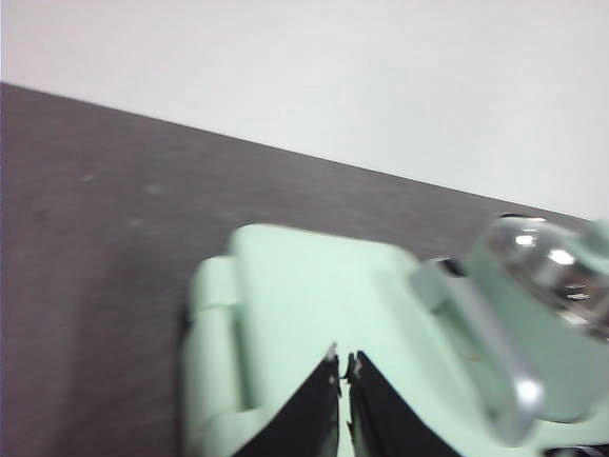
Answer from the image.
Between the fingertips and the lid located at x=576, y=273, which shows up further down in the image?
The fingertips.
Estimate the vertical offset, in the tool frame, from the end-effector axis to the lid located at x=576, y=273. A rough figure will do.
Down: 3 inches.
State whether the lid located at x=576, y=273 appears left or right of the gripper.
Right.
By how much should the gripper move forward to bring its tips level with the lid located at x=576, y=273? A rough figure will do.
9 inches.
